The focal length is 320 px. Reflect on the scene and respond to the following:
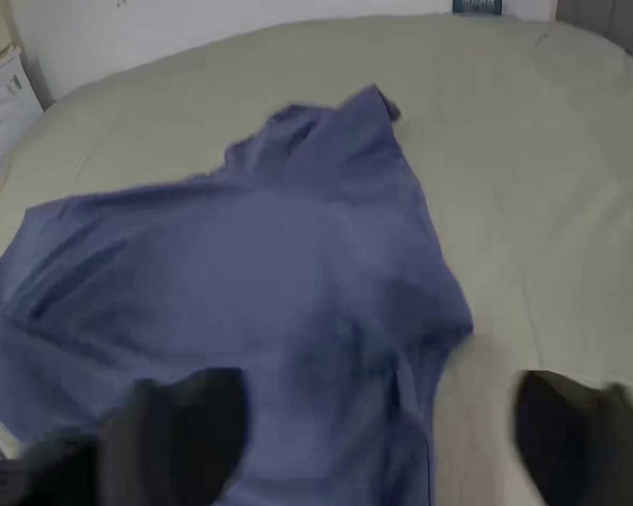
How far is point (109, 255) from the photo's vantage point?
29.8 cm

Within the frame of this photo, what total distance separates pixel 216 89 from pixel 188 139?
0.176 meters

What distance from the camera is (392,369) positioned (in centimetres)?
19.8

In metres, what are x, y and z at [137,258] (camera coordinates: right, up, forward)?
(-0.183, -0.008, 0.296)

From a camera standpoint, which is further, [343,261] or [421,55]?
[421,55]

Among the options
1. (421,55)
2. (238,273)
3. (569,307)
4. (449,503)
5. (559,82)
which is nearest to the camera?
(449,503)

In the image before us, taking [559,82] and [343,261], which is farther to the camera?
[559,82]

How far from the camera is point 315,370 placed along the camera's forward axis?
205 mm

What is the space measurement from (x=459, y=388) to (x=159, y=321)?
0.243m

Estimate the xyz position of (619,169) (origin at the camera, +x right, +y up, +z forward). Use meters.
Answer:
(0.344, 0.093, 0.242)

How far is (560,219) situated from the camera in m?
0.233

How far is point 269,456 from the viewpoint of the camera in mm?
183

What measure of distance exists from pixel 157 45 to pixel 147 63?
88 millimetres

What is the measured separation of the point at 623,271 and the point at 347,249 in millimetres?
247

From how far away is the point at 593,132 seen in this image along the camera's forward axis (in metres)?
0.281

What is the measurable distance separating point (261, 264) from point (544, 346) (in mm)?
229

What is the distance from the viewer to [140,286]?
280mm

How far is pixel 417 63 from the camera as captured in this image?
1.518 feet

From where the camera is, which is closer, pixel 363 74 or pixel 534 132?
pixel 534 132

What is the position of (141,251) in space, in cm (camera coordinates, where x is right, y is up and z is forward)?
(-18.1, -0.1, 30.2)

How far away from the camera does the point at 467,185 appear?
28.0 centimetres

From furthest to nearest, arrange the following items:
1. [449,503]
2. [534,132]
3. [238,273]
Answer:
[534,132] → [238,273] → [449,503]

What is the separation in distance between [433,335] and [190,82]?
27.43 inches
